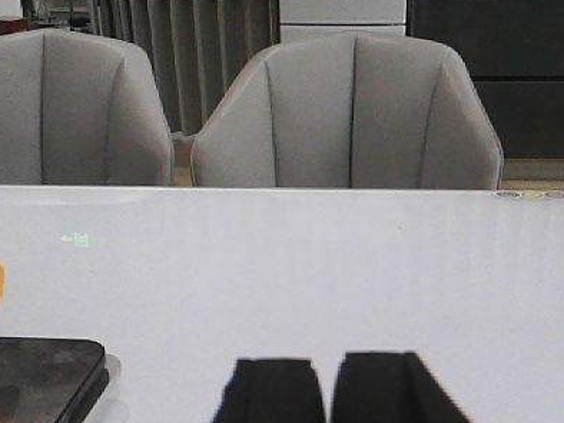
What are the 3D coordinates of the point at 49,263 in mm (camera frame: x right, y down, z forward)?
(-226, 51, 697)

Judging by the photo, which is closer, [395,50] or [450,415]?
[450,415]

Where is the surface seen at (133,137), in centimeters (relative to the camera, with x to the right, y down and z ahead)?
(-23.4, -11.6, 112.6)

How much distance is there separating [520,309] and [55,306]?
39.1cm

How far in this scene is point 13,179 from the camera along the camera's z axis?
4.018 ft

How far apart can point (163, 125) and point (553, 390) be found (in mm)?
792

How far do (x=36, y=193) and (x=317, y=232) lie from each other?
0.381 meters

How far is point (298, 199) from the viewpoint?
0.856 metres

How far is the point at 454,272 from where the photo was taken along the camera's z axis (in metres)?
0.644

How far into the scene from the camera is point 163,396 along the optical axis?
475mm

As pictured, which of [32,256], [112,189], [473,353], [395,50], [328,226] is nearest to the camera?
[473,353]

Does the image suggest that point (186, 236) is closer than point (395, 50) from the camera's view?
Yes

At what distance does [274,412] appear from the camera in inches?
3.97

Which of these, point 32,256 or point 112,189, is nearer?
point 32,256

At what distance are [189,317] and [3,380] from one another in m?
0.173

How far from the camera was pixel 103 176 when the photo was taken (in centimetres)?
118.7

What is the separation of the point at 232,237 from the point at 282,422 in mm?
646

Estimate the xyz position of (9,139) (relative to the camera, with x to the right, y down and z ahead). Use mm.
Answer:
(-459, -122, 1217)

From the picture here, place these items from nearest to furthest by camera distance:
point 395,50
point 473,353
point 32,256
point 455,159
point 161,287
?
point 473,353, point 161,287, point 32,256, point 455,159, point 395,50

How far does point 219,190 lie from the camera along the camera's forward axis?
2.938ft

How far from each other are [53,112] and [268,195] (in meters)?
0.523

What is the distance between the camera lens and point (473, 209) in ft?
2.633

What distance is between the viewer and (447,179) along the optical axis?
3.466 ft
